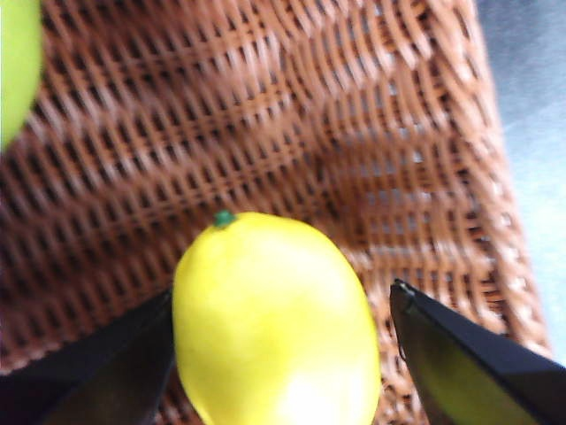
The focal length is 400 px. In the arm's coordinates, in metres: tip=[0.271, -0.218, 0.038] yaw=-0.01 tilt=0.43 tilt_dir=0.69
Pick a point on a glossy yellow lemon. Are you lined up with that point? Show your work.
Glossy yellow lemon: pixel (274, 328)
Going straight down, the gripper lands at: (289, 294)
Offset right in the picture ≈ -0.015 m
Offset up in the picture ≈ 0.002 m
Picture right, in the arm's axes = (cos(yaw), sin(yaw)) = (cos(-0.01), sin(-0.01)) = (1.000, -0.010)
Picture up, in the arm's axes = (-sin(yaw), cos(yaw)) = (0.010, 1.000)
Move = offset right * picture right + offset up * picture up = -0.015 * (1.000, -0.010) + 0.002 * (0.010, 1.000) = (-0.015, 0.002) m
New position = tip + move = (0.271, -0.218) + (-0.015, 0.002) = (0.256, -0.216) m
Length of the move = sqrt((-0.015)^2 + 0.002^2) = 0.015 m
Lined up (within 0.02 m)? 0.015 < 0.02, so yes
